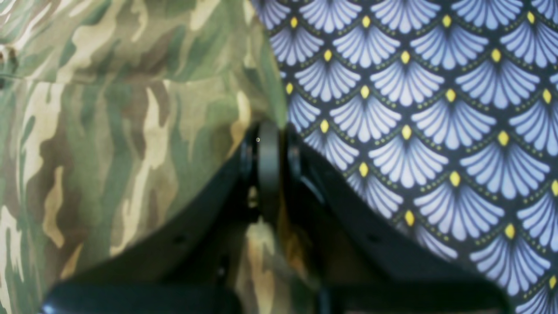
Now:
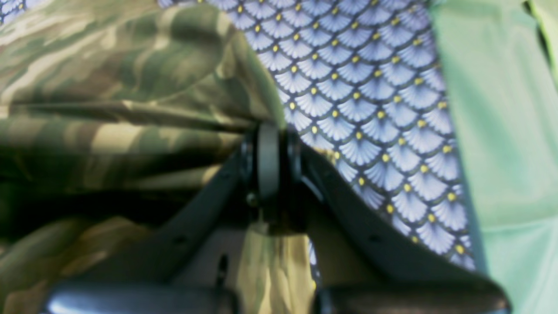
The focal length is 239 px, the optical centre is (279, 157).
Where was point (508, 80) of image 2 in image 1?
out of view
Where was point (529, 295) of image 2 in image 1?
out of view
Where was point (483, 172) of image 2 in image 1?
out of view
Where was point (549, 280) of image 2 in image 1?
out of view
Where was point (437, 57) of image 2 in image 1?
out of view
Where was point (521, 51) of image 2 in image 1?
out of view
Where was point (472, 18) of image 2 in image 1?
out of view
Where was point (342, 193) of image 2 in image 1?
on the gripper
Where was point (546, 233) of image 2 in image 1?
out of view
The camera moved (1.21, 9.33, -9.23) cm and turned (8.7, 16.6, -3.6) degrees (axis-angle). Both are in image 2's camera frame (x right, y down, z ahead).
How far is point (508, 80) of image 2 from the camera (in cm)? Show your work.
Match in image 1: out of view, so can't triangulate
Depth ≈ 24.9 cm
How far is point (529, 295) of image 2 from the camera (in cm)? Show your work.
Match in image 1: out of view, so can't triangulate
Depth ≈ 18.0 cm
